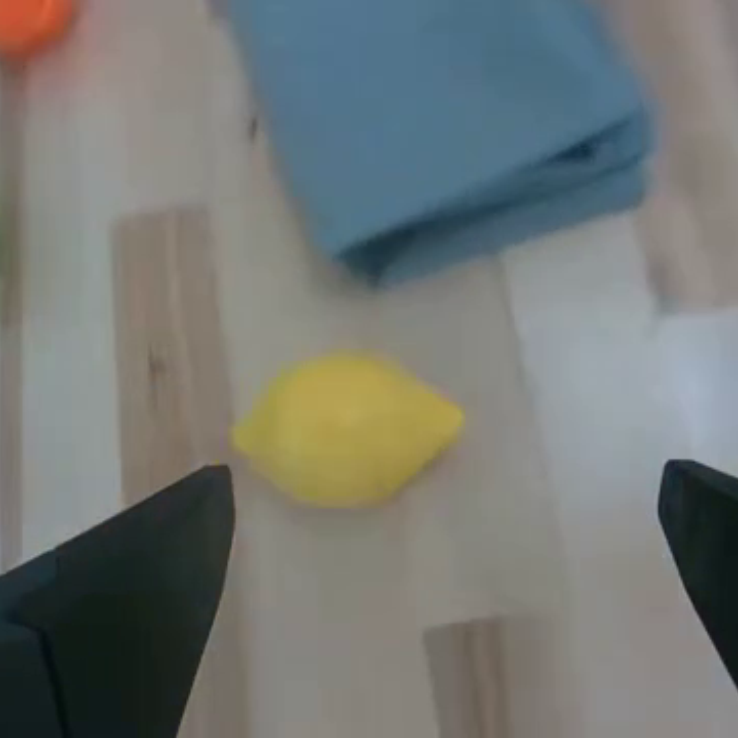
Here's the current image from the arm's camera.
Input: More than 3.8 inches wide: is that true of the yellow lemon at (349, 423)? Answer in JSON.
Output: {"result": false}
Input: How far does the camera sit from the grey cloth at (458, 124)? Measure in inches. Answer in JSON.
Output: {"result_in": 7.8}
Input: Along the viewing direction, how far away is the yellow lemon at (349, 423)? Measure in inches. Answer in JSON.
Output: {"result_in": 6.9}
